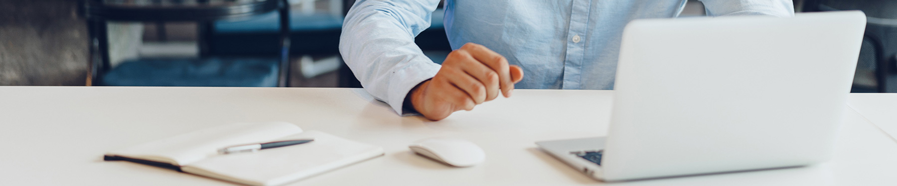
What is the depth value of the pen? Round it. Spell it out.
ninety-nine centimetres
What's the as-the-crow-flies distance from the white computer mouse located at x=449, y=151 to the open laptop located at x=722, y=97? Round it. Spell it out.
thirty-two centimetres
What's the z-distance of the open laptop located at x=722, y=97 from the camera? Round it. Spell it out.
eighty-eight centimetres
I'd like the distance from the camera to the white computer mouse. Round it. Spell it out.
ninety-nine centimetres
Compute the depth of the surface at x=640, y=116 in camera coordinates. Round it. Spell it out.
eighty-six centimetres
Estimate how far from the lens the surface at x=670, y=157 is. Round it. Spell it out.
ninety-one centimetres
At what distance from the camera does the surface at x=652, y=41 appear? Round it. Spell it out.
eighty-two centimetres
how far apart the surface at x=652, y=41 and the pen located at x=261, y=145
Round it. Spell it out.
forty-eight centimetres
